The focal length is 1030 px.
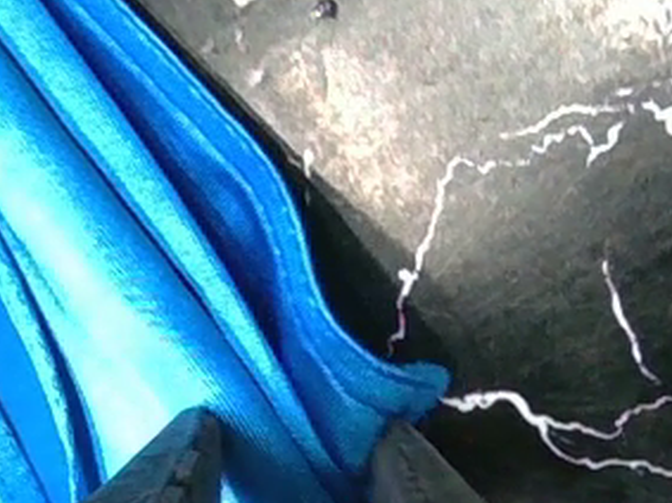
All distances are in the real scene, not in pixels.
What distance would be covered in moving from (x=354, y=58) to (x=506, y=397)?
1.97 inches

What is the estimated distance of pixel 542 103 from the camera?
0.127 metres

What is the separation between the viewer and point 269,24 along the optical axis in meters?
0.143

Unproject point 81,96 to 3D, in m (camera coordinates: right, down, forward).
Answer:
(-0.037, -0.022, 0.150)

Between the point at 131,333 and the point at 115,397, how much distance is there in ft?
0.045

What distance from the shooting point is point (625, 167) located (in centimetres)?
12.5

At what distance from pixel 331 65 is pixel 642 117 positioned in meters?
0.041

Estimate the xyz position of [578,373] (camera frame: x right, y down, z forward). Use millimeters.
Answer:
(32, 16, 134)

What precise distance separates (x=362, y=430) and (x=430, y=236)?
0.095ft

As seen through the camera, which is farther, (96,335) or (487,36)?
(96,335)

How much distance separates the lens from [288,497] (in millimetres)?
148

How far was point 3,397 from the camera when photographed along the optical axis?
0.571 ft

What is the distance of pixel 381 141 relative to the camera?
0.139 meters

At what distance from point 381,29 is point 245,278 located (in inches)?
1.60

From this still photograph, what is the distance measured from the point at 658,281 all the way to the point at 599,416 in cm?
2.0

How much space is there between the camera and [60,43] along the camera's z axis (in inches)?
5.92

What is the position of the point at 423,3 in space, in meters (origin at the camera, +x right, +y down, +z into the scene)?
(0.011, -0.031, 0.131)

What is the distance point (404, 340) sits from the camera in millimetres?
145

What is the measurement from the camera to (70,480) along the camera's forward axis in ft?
0.554
